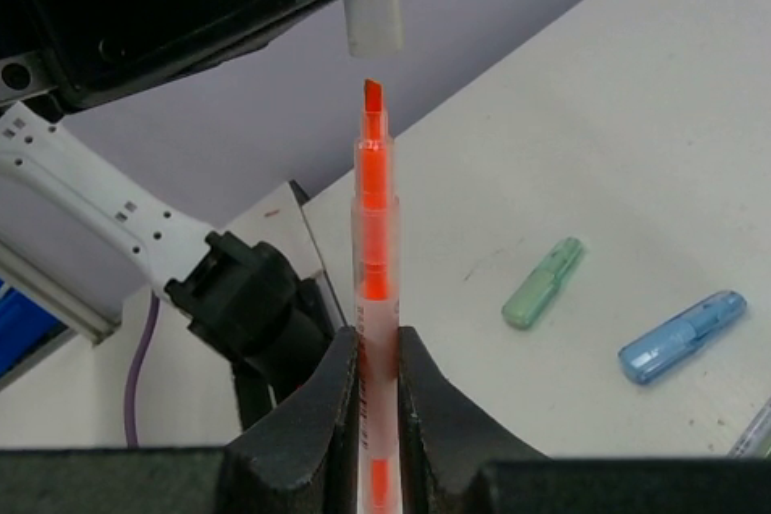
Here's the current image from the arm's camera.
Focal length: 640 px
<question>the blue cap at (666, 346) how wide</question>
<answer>The blue cap at (666, 346) is approximately 0.9in in width.</answer>
